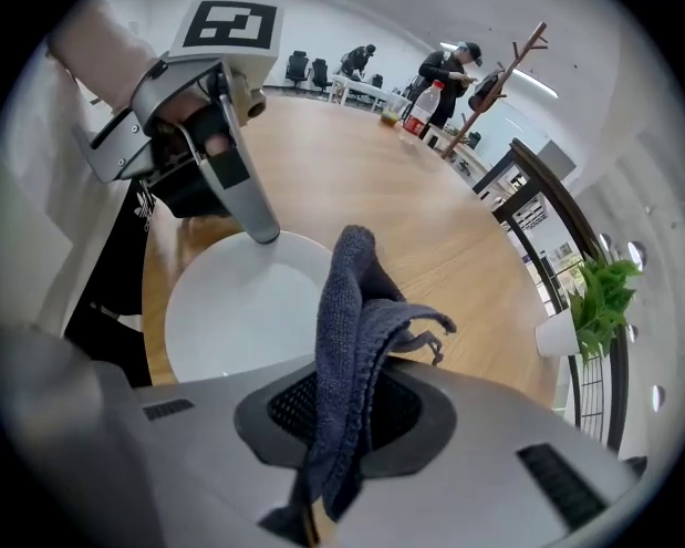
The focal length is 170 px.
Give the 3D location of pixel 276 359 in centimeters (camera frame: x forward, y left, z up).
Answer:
(10.9, 4.8, -6.2)

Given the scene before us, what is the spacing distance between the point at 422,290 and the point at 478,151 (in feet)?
19.459

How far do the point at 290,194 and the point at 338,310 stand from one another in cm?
17.0

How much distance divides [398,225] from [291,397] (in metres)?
0.223

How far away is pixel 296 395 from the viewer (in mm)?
66

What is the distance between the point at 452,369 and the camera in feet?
0.481

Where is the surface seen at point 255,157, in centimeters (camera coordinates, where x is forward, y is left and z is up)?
(20.1, 12.9, 17.0)

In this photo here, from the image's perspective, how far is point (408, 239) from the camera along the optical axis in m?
0.213

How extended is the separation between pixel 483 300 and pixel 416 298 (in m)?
0.141

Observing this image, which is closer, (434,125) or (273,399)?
(273,399)

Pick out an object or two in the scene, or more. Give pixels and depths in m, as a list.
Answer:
- cloth (349, 357): 0.072 m

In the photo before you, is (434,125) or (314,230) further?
(434,125)

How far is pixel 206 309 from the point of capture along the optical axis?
0.104 meters

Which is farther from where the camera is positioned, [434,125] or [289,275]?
[434,125]

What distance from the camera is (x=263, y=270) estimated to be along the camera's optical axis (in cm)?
13.2

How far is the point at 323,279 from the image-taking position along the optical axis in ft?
0.470

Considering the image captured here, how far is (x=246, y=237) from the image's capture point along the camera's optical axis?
0.133 meters

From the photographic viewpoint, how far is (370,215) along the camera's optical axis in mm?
211
